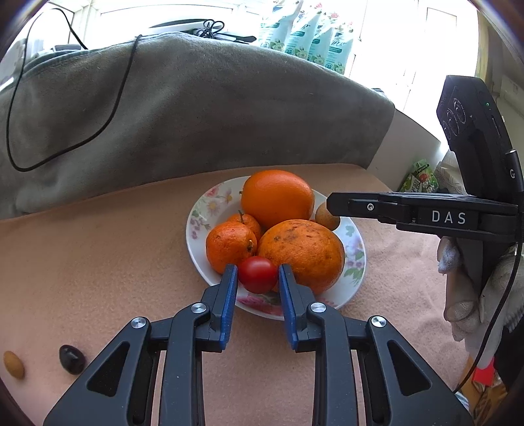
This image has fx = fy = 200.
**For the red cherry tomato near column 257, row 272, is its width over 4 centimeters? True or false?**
False

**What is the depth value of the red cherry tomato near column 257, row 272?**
117 millimeters

